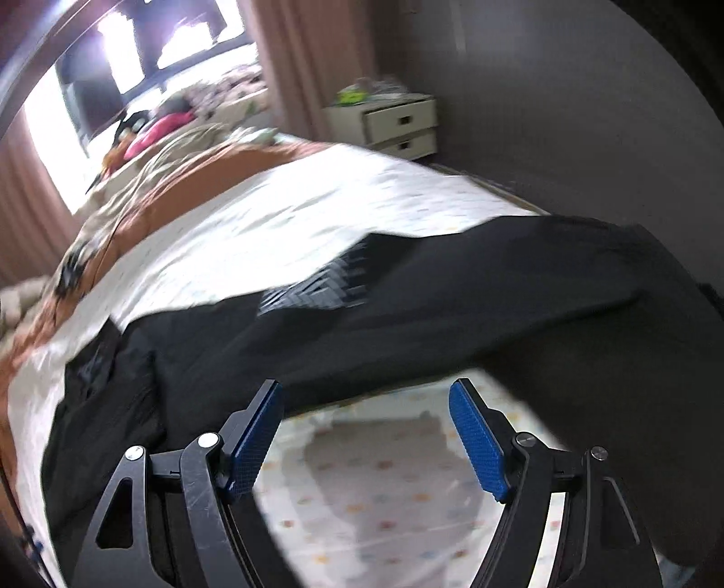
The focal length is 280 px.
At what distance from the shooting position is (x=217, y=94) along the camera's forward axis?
0.925 m

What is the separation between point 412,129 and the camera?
41.53 inches

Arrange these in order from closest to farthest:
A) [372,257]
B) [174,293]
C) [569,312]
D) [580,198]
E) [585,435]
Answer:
[585,435]
[569,312]
[372,257]
[174,293]
[580,198]

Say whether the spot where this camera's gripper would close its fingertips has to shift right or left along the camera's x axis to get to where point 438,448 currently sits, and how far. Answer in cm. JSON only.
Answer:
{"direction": "right", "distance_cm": 4.9}

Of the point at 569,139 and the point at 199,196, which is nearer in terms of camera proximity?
the point at 199,196

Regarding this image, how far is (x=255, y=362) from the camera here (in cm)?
20.5

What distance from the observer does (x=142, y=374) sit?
0.224 m

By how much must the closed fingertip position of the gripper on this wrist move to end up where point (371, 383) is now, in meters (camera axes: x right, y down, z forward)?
(0.003, 0.012, 0.054)

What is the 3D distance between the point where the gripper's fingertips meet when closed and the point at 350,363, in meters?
0.061

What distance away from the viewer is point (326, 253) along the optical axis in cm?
31.8

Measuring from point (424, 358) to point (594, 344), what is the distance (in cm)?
12.5

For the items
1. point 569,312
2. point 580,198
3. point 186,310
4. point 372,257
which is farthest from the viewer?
point 580,198

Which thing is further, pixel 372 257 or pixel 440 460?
pixel 372 257

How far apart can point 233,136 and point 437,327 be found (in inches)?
35.58

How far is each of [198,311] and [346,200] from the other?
0.843ft

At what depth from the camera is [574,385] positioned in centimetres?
14.3

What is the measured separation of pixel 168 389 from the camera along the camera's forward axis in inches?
9.23

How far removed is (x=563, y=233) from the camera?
20.6cm

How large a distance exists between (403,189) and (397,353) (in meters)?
0.288

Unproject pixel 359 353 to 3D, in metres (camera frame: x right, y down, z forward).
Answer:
(-0.004, 0.030, 0.193)

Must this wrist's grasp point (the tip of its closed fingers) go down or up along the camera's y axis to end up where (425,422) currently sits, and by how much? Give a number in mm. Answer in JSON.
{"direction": "down", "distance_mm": 41}

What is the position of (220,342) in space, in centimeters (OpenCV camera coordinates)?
(-14.8, 3.2, 25.6)

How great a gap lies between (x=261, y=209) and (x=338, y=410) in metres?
0.369

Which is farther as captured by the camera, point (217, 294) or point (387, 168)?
point (387, 168)

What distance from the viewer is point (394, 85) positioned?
1.007m

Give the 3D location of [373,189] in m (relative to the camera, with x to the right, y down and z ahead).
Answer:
(0.012, -0.185, 0.396)

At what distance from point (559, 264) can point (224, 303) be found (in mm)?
346
